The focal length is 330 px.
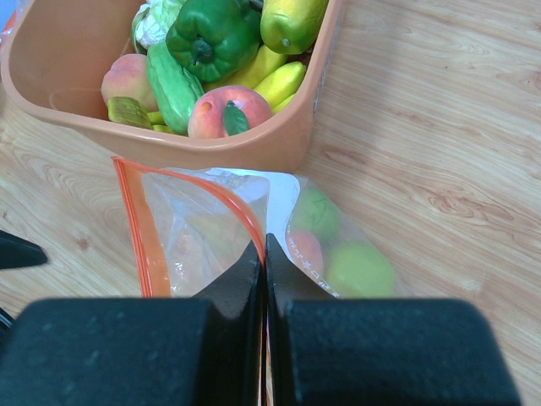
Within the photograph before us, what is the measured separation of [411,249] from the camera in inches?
13.38

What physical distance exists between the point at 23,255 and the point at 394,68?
0.416 m

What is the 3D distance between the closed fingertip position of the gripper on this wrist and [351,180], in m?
0.246

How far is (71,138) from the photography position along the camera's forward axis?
0.452 meters

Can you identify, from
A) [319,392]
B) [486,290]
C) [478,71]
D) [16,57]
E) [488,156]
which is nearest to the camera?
[319,392]

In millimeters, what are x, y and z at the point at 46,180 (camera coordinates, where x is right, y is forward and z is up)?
(-299, 439, 28)

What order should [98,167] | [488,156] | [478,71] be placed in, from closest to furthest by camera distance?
[488,156]
[478,71]
[98,167]

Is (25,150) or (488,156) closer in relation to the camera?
(488,156)

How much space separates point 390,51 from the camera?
411mm

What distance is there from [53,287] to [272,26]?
0.382 metres

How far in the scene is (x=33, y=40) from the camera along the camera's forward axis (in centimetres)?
29.6

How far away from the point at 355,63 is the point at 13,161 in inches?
19.17

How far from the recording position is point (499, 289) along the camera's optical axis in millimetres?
316

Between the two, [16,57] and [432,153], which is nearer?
[16,57]

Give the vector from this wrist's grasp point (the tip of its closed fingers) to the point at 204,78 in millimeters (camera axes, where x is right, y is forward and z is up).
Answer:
(-60, 169, 140)

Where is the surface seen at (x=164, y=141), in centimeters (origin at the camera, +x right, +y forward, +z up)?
(-7.1, 22.6, 4.1)

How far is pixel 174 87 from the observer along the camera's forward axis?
0.304 meters

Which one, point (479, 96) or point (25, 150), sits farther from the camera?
point (25, 150)

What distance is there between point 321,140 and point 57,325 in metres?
0.378

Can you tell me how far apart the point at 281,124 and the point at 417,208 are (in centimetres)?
21.0

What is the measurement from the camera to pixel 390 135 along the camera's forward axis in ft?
1.244

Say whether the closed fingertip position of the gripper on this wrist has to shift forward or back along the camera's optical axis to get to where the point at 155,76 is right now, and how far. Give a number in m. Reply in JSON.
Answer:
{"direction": "forward", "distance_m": 0.167}

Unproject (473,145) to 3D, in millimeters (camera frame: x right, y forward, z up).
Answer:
(230, 360, 62)

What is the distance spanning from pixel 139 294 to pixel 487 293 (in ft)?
1.199

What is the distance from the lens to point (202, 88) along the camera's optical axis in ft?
1.052

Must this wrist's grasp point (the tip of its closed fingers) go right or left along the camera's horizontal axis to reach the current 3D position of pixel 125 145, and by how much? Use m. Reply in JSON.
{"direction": "left", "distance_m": 0.120}

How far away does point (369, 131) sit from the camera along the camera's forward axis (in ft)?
1.261
